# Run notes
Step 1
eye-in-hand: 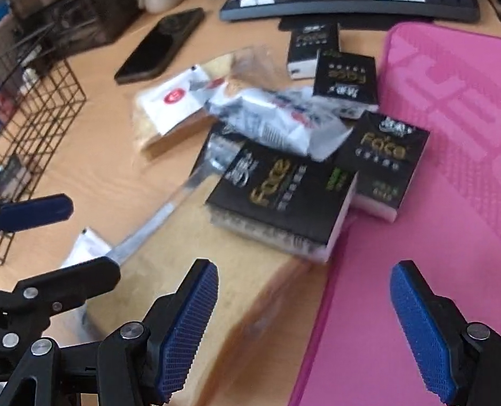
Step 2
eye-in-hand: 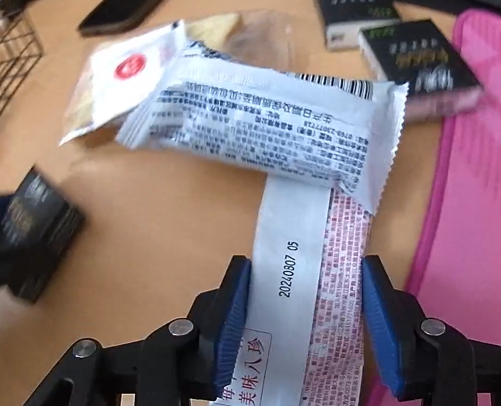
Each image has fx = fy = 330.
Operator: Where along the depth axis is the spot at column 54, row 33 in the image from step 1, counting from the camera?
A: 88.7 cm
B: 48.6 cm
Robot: B: 48.6 cm
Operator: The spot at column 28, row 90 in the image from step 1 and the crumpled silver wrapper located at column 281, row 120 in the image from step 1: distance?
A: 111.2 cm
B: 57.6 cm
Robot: B: 57.6 cm
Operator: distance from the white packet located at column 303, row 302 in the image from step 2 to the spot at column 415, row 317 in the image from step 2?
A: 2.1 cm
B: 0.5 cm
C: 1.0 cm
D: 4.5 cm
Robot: D: 4.5 cm
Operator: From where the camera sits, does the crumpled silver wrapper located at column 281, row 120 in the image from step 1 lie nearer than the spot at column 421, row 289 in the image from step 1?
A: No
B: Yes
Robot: A: No
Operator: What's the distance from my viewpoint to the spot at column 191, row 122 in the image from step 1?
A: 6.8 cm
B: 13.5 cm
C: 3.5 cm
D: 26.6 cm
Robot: D: 26.6 cm
